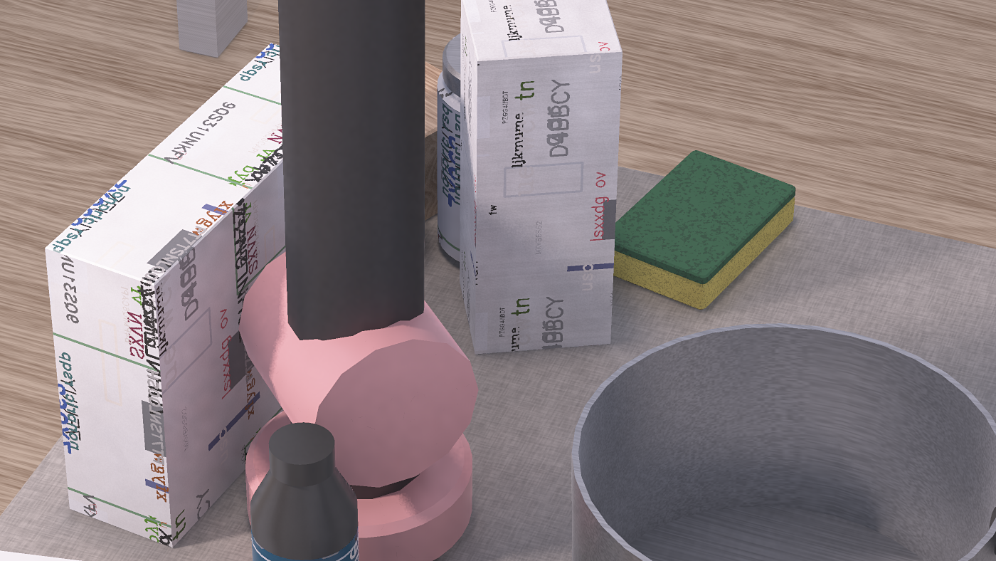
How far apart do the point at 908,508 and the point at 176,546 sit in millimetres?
360

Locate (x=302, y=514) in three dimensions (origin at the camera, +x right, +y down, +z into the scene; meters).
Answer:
(-0.089, 0.106, 1.414)

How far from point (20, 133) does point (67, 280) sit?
77.17 inches

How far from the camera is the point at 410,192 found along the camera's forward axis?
1.421m

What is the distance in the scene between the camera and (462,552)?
1.536m

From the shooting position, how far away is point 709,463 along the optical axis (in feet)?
5.048

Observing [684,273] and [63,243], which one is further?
[684,273]

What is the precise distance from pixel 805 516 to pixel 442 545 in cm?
18.3

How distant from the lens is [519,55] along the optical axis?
1553 millimetres

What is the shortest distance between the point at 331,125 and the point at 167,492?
0.232 metres

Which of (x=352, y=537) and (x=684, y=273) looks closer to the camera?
(x=352, y=537)

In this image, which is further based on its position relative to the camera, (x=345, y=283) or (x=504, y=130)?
(x=504, y=130)

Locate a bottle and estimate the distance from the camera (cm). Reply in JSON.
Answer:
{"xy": [304, 500], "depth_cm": 141.3}

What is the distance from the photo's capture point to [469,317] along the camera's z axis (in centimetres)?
167.3

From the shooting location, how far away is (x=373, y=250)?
1426mm

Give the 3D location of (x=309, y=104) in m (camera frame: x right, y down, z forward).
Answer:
(-0.083, -0.078, 1.383)

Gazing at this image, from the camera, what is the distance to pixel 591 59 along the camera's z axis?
155.8 cm

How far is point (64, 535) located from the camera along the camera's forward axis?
1543 mm
